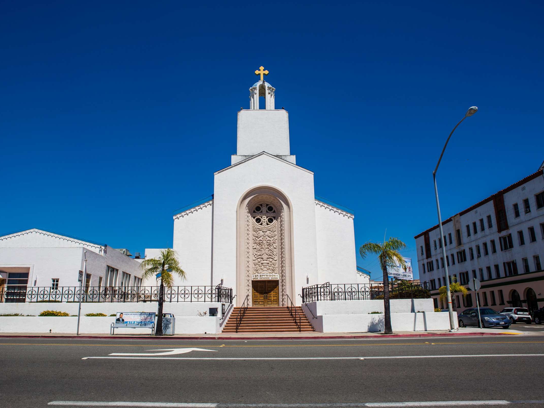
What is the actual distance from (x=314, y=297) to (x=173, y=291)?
9.09 metres

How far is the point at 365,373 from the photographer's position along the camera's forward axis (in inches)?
306

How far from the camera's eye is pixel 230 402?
5.89m

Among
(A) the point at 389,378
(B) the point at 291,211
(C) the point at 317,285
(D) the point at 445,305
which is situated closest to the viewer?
(A) the point at 389,378

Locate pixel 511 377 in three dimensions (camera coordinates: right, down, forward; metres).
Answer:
(4.25, 3.07, 7.40)

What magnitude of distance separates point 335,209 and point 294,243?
14.9 ft

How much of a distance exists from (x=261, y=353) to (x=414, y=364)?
398cm

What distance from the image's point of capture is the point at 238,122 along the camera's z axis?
119 feet

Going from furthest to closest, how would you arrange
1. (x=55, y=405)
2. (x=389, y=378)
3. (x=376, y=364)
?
1. (x=376, y=364)
2. (x=389, y=378)
3. (x=55, y=405)

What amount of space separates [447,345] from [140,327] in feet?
47.0

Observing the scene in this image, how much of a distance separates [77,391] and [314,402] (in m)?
3.78

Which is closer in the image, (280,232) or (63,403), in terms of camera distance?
(63,403)

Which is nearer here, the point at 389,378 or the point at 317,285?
the point at 389,378

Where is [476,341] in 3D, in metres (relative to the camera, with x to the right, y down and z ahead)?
(6.89, 4.64, 14.03)

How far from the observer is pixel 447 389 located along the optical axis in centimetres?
664

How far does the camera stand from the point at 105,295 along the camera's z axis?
23477 millimetres

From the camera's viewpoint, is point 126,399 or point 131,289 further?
point 131,289

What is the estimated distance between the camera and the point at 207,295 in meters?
27.6

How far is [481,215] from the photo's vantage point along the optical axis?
4908 centimetres

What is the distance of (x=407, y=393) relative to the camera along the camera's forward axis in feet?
20.9

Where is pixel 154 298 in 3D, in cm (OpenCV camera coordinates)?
(-817, 659, 2861)

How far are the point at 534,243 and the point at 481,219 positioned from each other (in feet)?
31.2

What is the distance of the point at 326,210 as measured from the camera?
32306 mm
